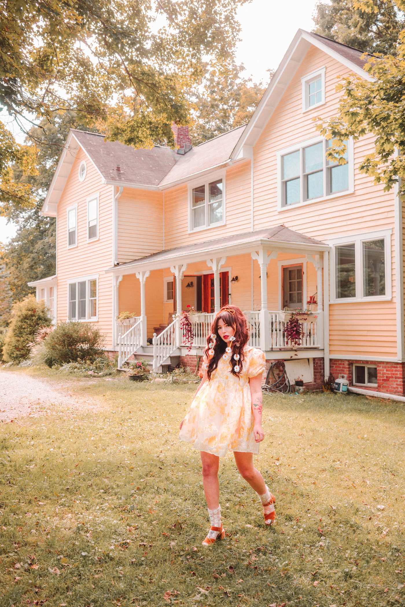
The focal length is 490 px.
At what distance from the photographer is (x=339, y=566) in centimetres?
371

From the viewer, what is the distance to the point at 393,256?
11203 millimetres

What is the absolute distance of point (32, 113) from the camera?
9281 millimetres

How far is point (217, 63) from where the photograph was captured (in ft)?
29.9

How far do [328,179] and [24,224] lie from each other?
2847cm

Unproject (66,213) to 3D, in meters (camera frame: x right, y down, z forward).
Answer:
(-6.44, -4.27, 23.22)

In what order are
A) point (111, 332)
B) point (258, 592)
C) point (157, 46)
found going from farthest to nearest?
1. point (111, 332)
2. point (157, 46)
3. point (258, 592)

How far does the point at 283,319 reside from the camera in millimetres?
12133

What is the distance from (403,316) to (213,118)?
24.0m

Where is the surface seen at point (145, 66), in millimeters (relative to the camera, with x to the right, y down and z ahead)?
(-987, -4131, 8578)

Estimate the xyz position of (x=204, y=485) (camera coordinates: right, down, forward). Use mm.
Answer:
(15, 1429, 3859)

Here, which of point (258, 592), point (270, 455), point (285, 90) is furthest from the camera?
point (285, 90)

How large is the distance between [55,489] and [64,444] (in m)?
1.82

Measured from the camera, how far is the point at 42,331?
804 inches

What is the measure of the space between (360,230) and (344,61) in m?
4.32

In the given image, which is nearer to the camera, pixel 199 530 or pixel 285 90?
pixel 199 530

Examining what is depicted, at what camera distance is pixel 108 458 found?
621cm

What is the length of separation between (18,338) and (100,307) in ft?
13.1

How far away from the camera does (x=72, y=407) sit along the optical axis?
383 inches

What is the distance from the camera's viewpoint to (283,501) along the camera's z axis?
191 inches

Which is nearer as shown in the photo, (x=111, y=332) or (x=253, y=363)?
(x=253, y=363)

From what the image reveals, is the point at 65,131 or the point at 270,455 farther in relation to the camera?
the point at 65,131

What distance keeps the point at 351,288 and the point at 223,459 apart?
7238 mm
